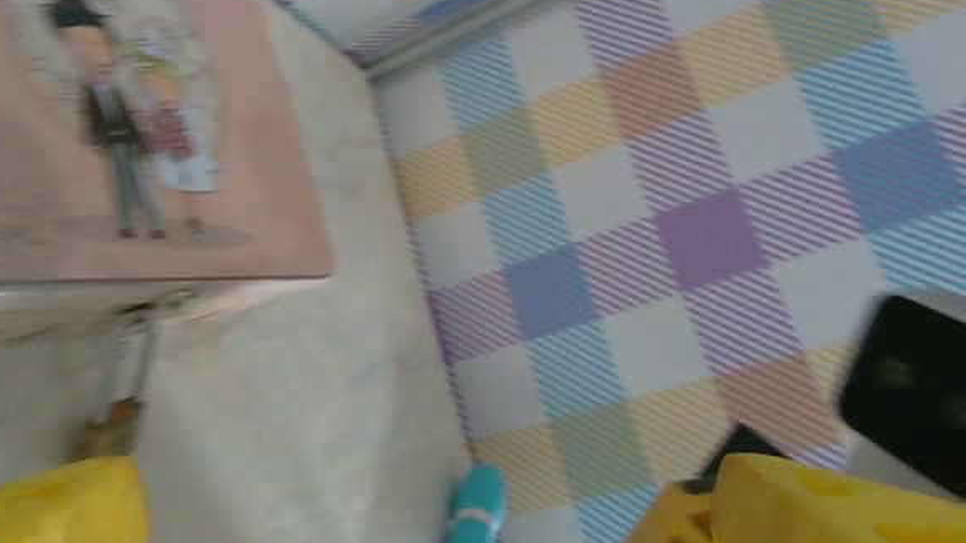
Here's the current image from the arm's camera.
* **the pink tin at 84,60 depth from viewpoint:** 243 millimetres
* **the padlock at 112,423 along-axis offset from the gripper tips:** 147 millimetres
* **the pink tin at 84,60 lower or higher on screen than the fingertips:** higher
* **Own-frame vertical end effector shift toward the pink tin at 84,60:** up
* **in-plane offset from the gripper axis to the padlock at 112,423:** left 132 millimetres / down 116 millimetres
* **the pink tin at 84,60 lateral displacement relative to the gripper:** left 127 millimetres
